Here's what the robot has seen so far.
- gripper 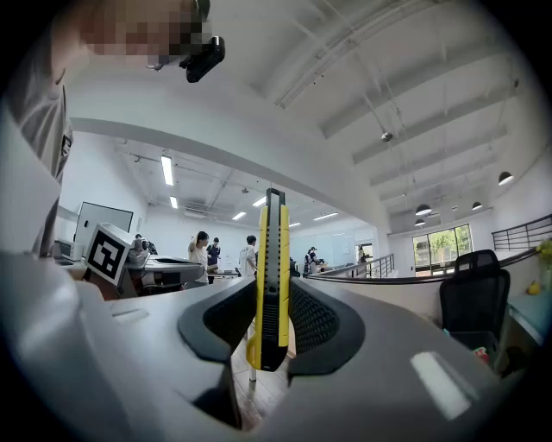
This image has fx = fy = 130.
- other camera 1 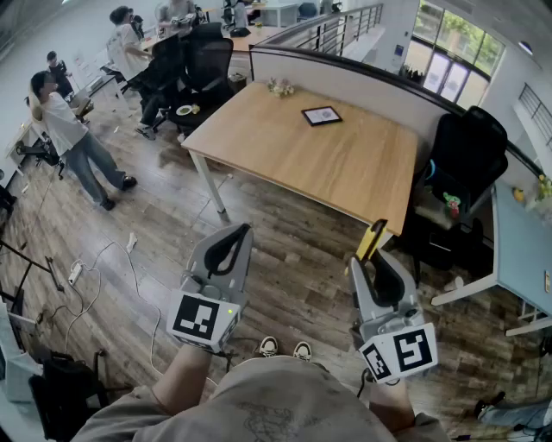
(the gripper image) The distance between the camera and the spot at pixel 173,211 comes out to 5.3 m.
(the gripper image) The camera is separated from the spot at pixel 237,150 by 1.2 m.
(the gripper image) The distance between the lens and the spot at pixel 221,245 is 6.3 m.
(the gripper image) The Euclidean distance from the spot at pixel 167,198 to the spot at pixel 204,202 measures 1.8 m.
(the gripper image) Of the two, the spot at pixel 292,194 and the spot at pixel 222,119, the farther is the spot at pixel 292,194.
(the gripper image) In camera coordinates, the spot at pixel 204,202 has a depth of 5.6 m.
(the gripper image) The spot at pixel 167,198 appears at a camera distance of 4.8 m.
